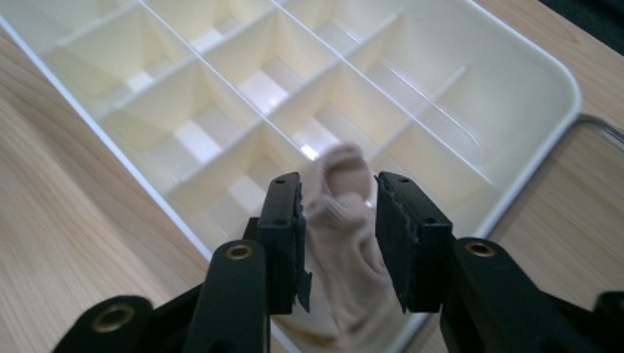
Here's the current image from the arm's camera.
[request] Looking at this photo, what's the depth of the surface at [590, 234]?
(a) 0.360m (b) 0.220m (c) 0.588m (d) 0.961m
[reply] b
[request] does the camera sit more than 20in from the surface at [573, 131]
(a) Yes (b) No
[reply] b
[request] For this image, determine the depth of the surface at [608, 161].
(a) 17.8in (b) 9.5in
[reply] b
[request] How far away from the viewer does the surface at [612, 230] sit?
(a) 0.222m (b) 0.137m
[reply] a
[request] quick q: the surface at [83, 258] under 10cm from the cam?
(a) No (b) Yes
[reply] a
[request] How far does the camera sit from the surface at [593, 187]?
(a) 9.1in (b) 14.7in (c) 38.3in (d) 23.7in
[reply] a
